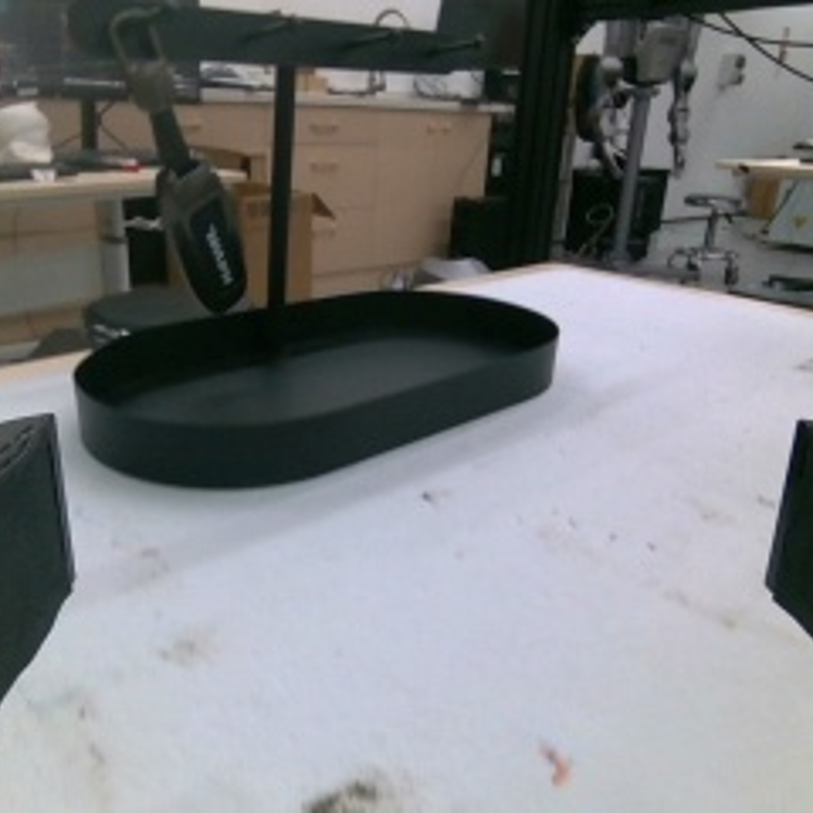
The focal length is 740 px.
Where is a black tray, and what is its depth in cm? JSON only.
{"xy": [259, 398], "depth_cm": 40.8}
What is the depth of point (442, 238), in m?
3.55
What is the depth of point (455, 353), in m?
0.49
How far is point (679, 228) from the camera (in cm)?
407.3
